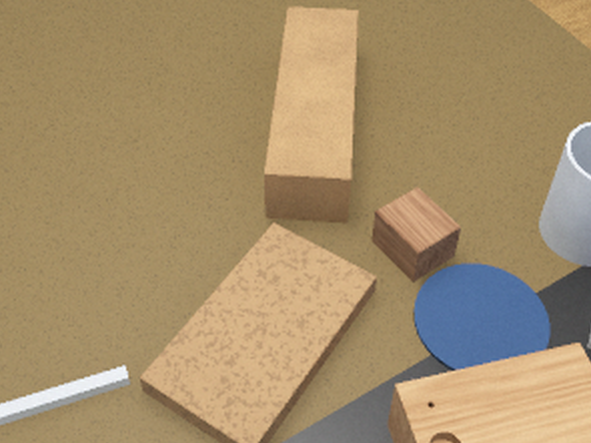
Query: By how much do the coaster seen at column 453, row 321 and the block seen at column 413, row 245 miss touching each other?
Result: approximately 0.005 meters
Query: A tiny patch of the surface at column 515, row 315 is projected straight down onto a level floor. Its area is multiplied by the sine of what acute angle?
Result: approximately 90 deg
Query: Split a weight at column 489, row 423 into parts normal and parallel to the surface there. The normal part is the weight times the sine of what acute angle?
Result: approximately 90 deg
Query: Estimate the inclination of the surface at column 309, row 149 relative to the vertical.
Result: approximately 90 deg
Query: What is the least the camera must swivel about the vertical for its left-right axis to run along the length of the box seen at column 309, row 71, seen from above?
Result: approximately 86 deg
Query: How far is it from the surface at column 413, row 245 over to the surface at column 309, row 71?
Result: approximately 0.196 meters
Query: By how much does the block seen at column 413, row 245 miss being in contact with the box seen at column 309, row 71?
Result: approximately 0.026 meters
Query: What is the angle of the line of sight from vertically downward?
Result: approximately 39 deg
